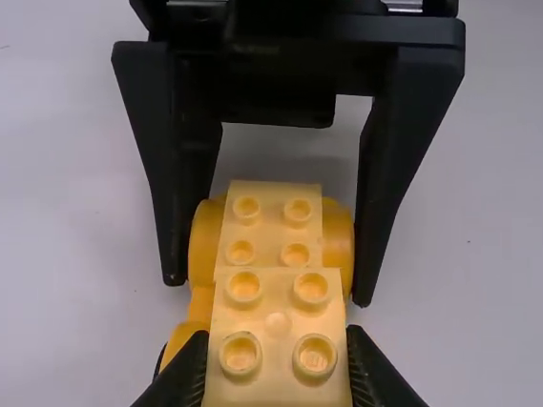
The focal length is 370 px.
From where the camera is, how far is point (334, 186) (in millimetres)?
178

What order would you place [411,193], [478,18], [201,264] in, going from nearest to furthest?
[201,264] < [411,193] < [478,18]

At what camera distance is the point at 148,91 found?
0.362 ft

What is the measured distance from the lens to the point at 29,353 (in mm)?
131

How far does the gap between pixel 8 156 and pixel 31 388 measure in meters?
0.118

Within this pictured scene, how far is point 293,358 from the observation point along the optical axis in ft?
0.264

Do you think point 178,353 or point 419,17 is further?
point 419,17

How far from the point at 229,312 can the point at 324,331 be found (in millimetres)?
24

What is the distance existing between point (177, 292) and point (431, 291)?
0.329 feet

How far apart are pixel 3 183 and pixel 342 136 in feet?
0.549

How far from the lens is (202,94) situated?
0.136 m

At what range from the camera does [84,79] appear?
22.4cm

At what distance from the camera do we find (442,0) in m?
0.110

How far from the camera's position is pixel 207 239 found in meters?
0.124

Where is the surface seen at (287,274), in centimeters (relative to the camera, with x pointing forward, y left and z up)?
(9.7, -0.4, -1.9)

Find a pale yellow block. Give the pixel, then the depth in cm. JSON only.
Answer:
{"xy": [277, 312], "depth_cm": 9.0}

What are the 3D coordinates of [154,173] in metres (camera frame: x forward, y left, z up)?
(0.119, 0.037, 0.009)

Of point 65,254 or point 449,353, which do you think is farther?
point 65,254
